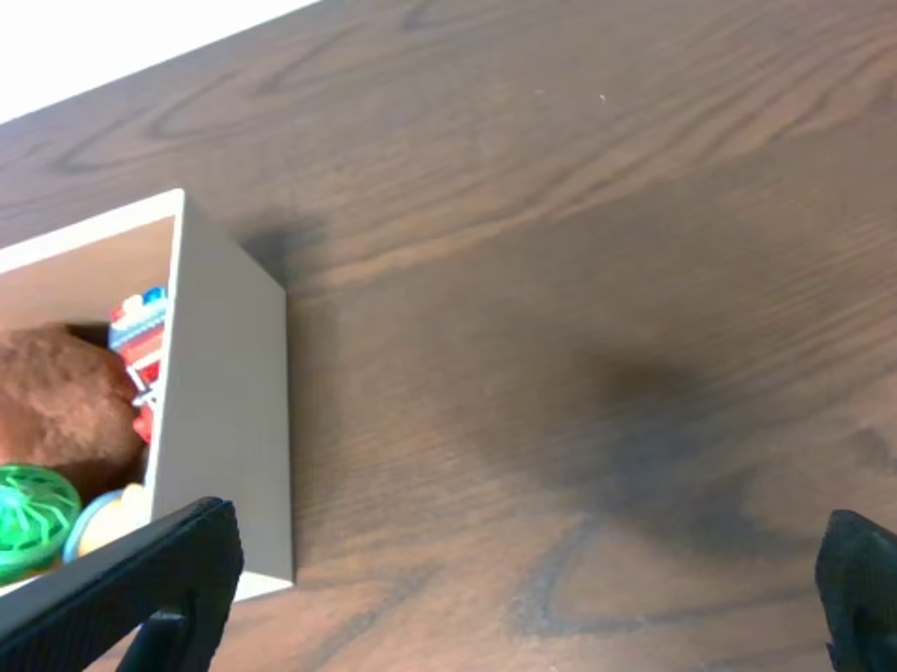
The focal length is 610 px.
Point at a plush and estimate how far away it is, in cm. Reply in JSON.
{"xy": [36, 389], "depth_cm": 30.0}
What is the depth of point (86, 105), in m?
0.557
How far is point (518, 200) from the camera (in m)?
0.392
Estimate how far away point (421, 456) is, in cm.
32.1
